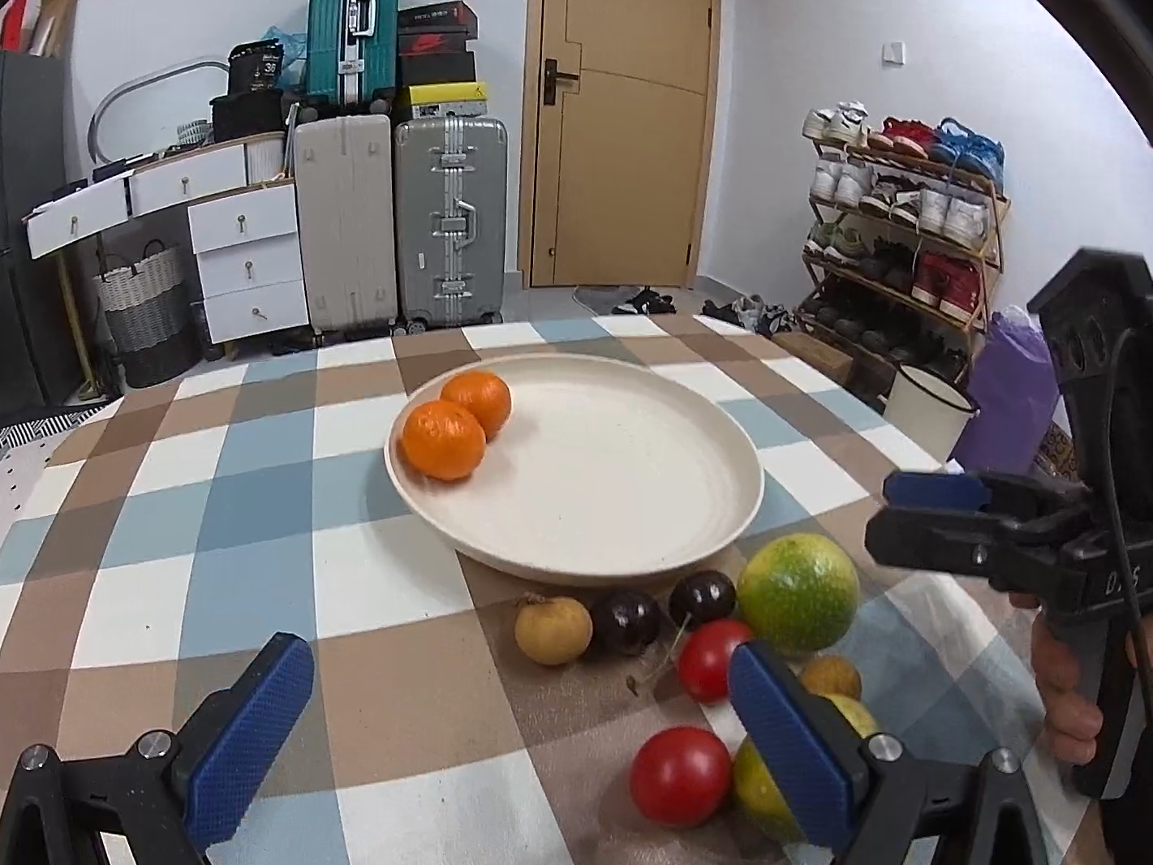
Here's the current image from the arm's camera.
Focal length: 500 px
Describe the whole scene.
A table with a checked cloth stands in a room, with a round plate and assorted fruit on it and gripper jaws reaching in at the edges. Behind it are suitcases, white drawers, a closed wooden door and a rack full of shoes.
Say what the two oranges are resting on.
The two oranges are on the round cream plate.
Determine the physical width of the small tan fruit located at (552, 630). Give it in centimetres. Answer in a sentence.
The small tan fruit located at (552, 630) has a width of 3.2 cm.
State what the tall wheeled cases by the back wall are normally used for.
Carrying belongings when travelling.
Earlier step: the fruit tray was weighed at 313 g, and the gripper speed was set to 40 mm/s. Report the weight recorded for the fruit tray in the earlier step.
313 g
